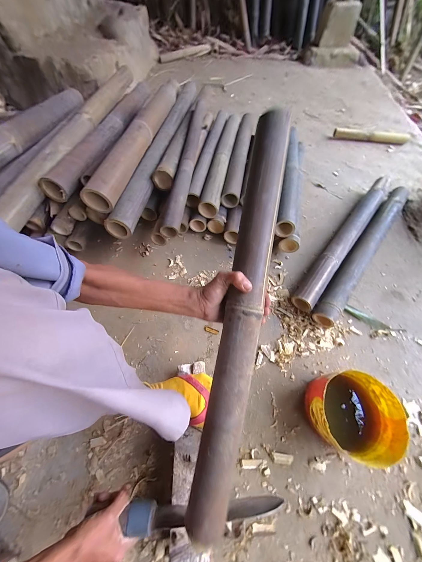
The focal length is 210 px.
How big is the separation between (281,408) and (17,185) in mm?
927

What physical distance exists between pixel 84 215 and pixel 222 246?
0.44 metres

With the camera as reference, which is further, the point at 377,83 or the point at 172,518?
the point at 377,83

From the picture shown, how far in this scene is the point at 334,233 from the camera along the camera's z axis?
695mm

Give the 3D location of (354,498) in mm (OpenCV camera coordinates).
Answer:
(280, 426, 403)

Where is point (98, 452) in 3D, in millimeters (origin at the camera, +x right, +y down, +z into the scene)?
(-240, 367, 439)

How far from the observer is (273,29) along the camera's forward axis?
4.177 ft

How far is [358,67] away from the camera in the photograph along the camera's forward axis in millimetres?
1262

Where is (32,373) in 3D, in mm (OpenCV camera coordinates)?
(-106, 55, 122)

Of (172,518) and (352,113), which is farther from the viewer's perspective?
(352,113)

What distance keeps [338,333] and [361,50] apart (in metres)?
1.81

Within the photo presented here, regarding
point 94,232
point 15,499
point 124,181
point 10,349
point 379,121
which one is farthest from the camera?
point 379,121

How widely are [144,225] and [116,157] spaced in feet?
0.76

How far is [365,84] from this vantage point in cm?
118.6

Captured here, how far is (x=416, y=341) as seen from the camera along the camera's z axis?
53.6 cm

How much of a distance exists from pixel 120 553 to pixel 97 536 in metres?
0.04

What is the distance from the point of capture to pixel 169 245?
0.70m

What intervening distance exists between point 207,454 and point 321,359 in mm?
368

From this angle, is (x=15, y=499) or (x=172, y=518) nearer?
(x=172, y=518)

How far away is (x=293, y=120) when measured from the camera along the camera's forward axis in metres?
1.03

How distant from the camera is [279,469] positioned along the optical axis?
424 mm

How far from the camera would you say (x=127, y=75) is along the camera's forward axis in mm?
934

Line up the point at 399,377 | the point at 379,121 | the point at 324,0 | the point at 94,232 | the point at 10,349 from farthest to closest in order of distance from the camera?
the point at 324,0, the point at 379,121, the point at 94,232, the point at 399,377, the point at 10,349
